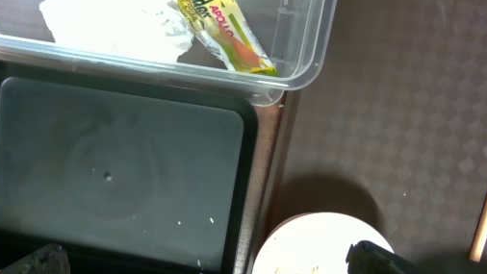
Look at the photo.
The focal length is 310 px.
Would the tissue survive a crop that discards everything to the left of the gripper?
A: yes
B: no
-> B
For a person facing the camera, which one is on their right, the tissue or the snack wrapper?
A: the tissue
B: the snack wrapper
-> A
